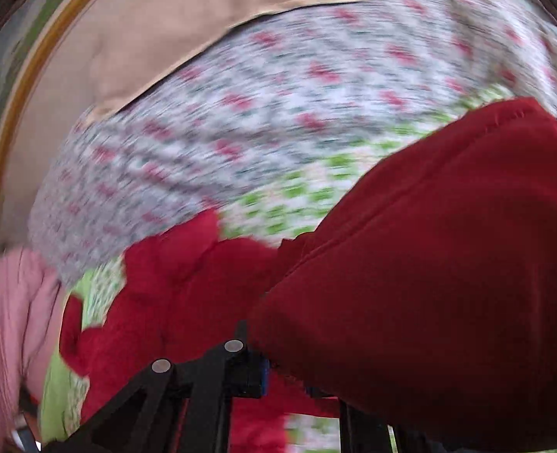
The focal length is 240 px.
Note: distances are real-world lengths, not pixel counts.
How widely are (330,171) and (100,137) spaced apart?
0.451 meters

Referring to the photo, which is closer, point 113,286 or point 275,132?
point 275,132

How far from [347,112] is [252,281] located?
0.970 ft

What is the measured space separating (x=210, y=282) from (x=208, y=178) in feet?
0.614

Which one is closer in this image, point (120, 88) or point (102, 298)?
point (120, 88)

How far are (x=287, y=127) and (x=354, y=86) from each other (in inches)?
5.35

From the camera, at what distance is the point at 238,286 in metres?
0.299

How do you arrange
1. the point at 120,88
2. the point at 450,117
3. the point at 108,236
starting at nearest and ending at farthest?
1. the point at 450,117
2. the point at 120,88
3. the point at 108,236

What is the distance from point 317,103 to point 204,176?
0.759ft

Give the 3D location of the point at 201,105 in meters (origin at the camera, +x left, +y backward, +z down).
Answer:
(0.129, -0.347, -0.203)

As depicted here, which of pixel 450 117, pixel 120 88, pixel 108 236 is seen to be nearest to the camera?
pixel 450 117

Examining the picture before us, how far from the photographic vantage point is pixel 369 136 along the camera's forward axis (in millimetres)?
350

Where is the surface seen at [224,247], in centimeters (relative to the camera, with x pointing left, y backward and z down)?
(8.6, -37.2, 3.3)

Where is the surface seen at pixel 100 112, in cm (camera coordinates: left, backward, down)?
(36.9, -34.9, -24.3)

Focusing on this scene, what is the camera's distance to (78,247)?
1.707 feet

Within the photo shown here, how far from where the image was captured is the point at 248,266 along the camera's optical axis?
310 mm

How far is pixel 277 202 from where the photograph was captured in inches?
15.16

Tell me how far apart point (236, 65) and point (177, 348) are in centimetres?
46.0

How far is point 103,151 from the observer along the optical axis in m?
0.367

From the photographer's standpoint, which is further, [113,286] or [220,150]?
[113,286]

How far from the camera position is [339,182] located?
0.345 meters

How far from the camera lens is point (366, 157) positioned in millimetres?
339

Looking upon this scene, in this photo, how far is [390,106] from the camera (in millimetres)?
330
